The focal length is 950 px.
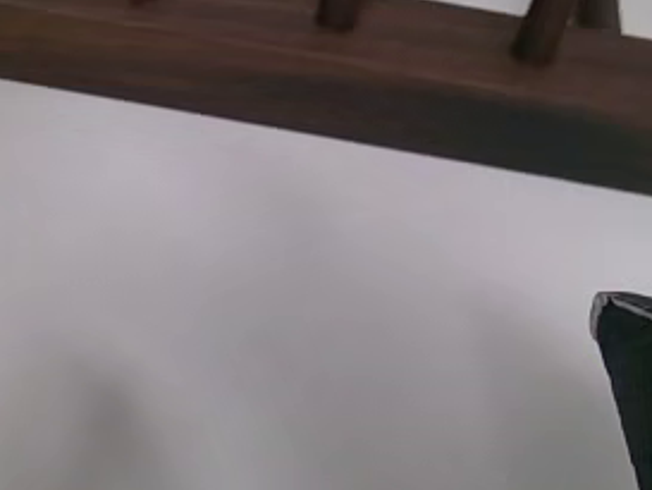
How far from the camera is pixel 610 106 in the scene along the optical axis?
0.187 meters

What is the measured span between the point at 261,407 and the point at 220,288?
2.5cm

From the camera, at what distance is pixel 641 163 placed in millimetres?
195

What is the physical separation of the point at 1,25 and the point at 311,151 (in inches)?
2.66

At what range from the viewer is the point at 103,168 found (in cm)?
18.4

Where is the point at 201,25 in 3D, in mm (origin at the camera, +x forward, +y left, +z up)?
(182, 24, 42)

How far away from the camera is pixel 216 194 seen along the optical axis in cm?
18.5

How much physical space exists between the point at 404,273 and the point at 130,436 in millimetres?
61

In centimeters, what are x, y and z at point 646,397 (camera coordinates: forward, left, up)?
(9.8, -3.1, -1.5)

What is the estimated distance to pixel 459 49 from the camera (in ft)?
0.620

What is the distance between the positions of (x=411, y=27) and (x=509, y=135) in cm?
2.8

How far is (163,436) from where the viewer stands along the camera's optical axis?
0.149 metres

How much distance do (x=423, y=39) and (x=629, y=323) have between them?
10.0 cm

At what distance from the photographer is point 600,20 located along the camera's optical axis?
0.225 metres

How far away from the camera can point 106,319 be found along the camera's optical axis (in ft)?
0.528

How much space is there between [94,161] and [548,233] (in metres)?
0.090

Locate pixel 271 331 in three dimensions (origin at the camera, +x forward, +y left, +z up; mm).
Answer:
(166, 10, -15)

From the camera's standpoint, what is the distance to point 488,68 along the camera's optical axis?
0.187 meters
